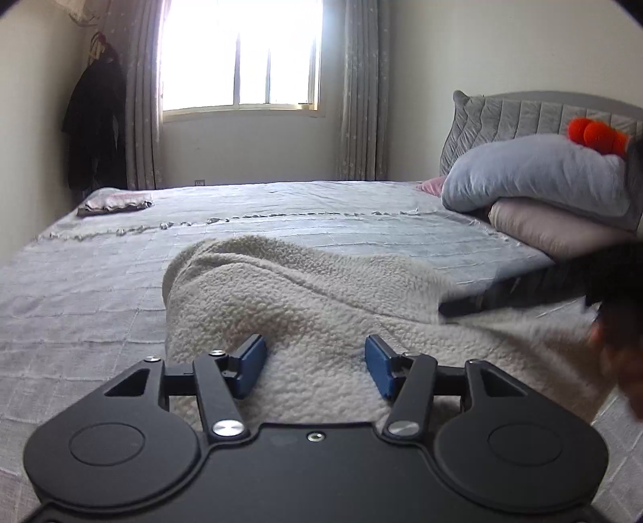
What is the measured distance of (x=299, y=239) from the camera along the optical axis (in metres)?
0.652

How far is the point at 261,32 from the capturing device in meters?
1.876

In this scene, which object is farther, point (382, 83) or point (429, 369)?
point (382, 83)

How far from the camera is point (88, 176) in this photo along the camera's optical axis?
1.573 meters

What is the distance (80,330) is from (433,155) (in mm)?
2172

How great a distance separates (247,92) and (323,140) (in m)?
0.768

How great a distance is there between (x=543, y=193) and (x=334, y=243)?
1.962ft

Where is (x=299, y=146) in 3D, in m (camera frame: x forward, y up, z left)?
(2.268, 1.002, 0.111)

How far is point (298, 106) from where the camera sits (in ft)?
7.207

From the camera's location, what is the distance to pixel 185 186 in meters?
2.130

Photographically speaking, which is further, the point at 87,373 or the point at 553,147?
the point at 553,147

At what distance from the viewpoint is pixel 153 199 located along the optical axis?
1.060m

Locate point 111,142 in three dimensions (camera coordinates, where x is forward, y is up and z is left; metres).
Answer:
(1.589, 0.898, 1.414)

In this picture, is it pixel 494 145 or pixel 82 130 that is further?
pixel 82 130

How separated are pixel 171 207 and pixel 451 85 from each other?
186.3cm

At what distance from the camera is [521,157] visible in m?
0.670

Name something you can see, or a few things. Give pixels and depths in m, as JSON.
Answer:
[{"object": "grey quilted bed", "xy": [80, 290], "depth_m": 0.390}]

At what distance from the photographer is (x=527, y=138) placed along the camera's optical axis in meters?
0.747
